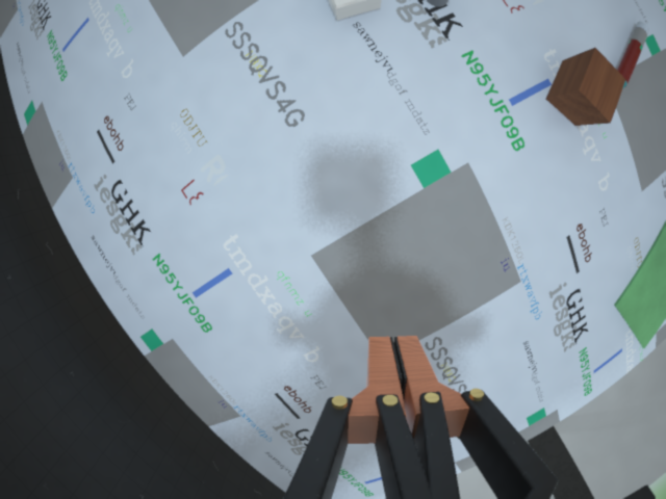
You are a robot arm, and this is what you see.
How far does the hand need to go straight ahead to be even with the tile at 646,293 in centimetres? 5.5
distance from fingertips to the block at 586,88 in centimetres? 16.9
In this image, is the point at 239,430 less than 10 centimeters from the tips of the fingers? Yes or no? no
The gripper should point straight at the marker at 630,54. How far must it move in each in-plane direction in centimetres? right by 18.3; up by 17.4
Determine the vertical component, in the gripper camera image, of the point at 453,254's offset from the gripper's pointing line. Measure in centimetres. up by 2.1
Along the approach direction, how far must the gripper still advance to reach the marker at 630,54 in centimetres? 5.4
